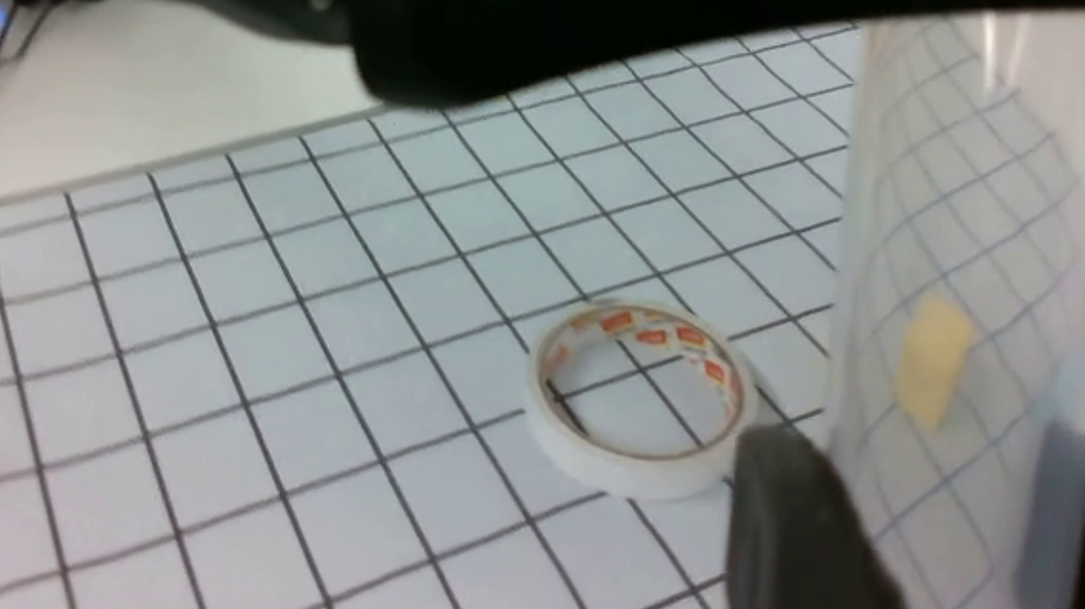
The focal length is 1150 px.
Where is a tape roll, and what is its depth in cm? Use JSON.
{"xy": [625, 474], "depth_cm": 43.4}
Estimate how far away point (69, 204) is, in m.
0.56
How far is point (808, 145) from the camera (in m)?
0.61
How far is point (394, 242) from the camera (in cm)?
54.3
